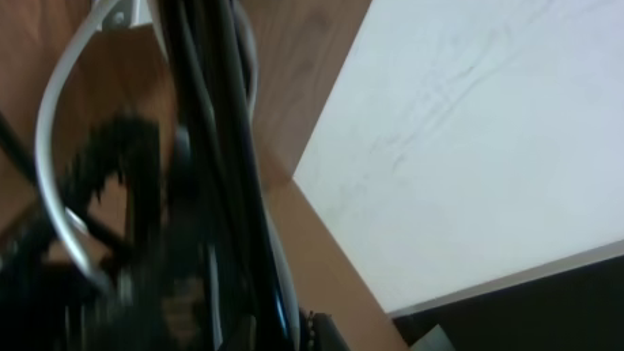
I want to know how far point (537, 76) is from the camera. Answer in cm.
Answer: Point (537, 76) sits about 40.4 cm away.
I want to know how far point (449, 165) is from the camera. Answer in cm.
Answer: Point (449, 165) sits about 55.4 cm away.
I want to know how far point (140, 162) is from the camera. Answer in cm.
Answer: Point (140, 162) sits about 14.5 cm away.
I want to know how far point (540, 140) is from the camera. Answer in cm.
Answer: Point (540, 140) sits about 43.3 cm away.
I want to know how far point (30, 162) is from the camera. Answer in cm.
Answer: Point (30, 162) sits about 39.1 cm away.
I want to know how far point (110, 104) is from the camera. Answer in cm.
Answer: Point (110, 104) sits about 39.2 cm away.
